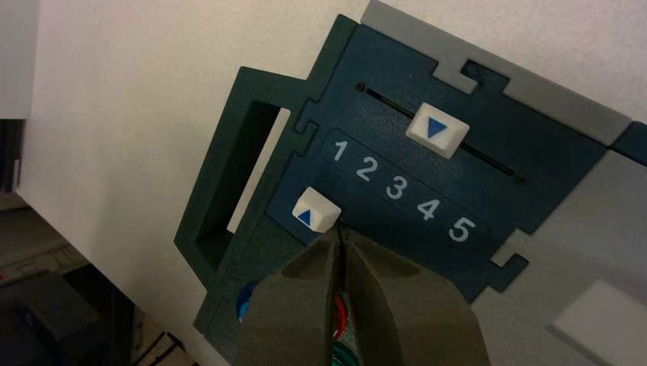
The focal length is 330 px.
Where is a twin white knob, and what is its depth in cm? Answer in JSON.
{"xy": [436, 128], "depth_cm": 11.0}
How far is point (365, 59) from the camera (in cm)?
13.2
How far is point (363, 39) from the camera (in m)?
0.131
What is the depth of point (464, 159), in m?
0.121
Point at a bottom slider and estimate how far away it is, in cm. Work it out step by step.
Pixel: (314, 211)
Edge pixels: (306, 225), (326, 198)
Span in pixels = sqrt((326 - 306)^2 + (225 - 198)^2) = 34 px
True span: about 1.5 cm
Distance from the camera = focal length * true span / span in pixels = 330 * 1.5 / 34 = 14.6 cm
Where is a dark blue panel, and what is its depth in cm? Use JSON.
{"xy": [488, 130], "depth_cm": 11.7}
